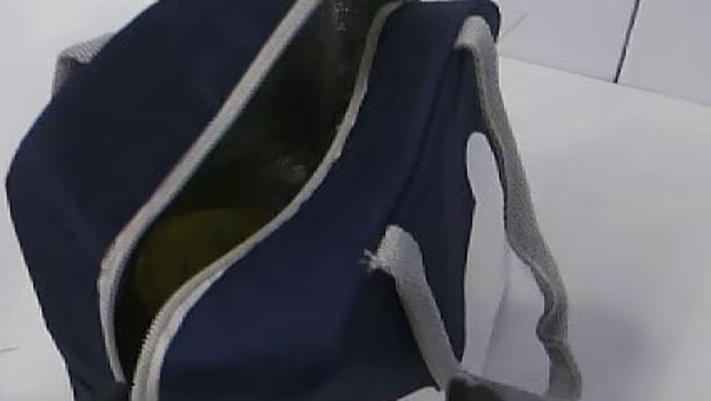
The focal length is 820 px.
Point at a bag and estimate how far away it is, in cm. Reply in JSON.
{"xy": [244, 191], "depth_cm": 42.2}
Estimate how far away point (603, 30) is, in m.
0.612
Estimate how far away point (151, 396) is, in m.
0.258
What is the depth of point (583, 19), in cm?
61.6
